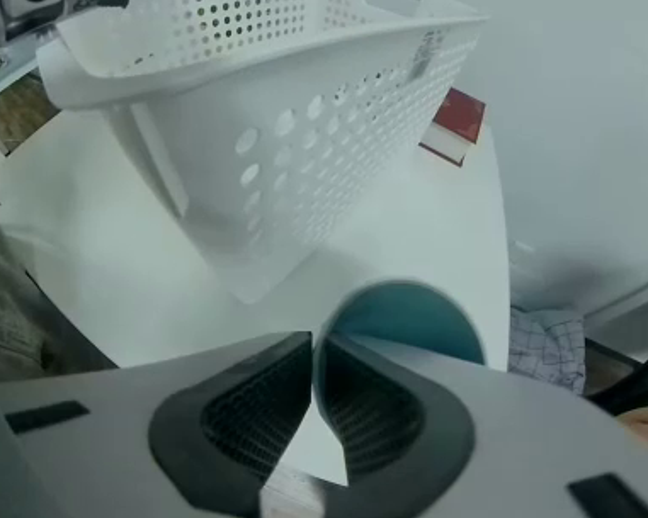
Prompt: What's the distance to the spot at (504, 182) from the camera position in meters?
Response: 0.585 metres from the camera.

Prompt: Where in the image do you see the basket, and how far from the camera (in meters)?
Response: (272, 65), 0.053 metres

Prompt: Could you estimate how far the spot at (553, 269) is from the camera in meters?
Response: I'd say 0.732 metres.

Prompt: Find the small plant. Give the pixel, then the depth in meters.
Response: I don't see any small plant in this image.

